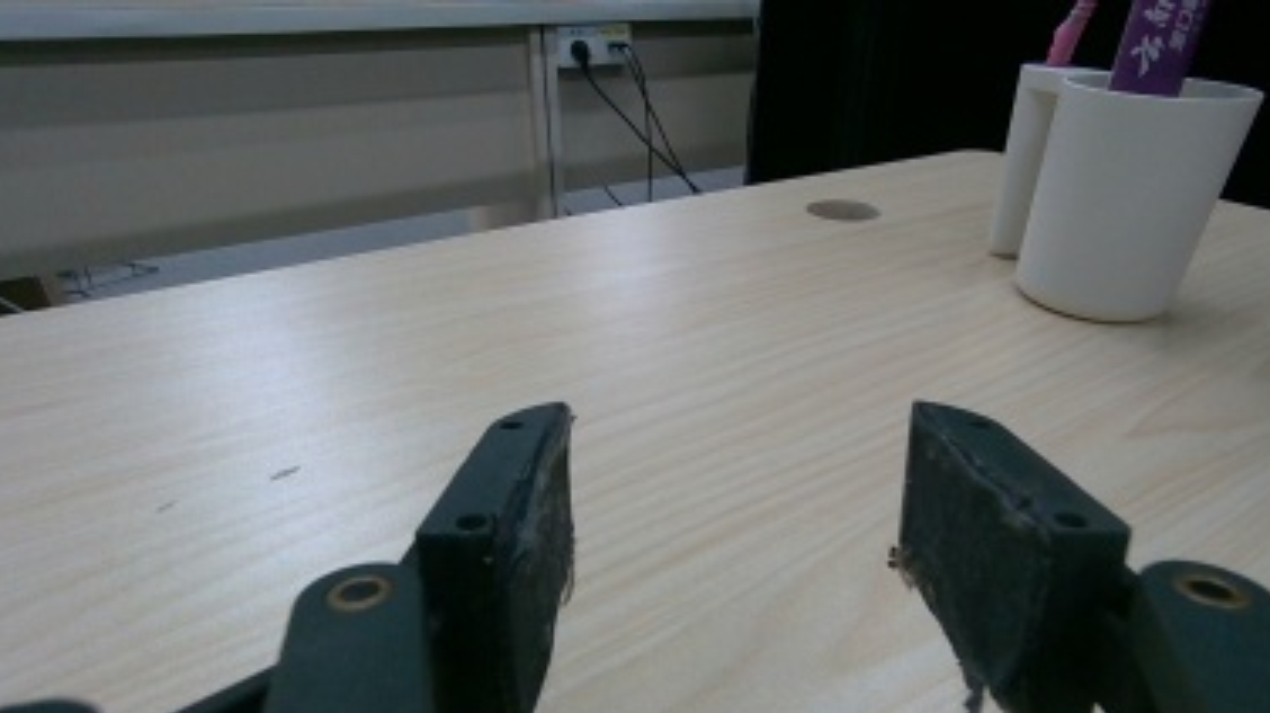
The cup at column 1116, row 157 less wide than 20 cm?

Yes.

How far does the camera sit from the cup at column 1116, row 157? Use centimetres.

29.9 cm.

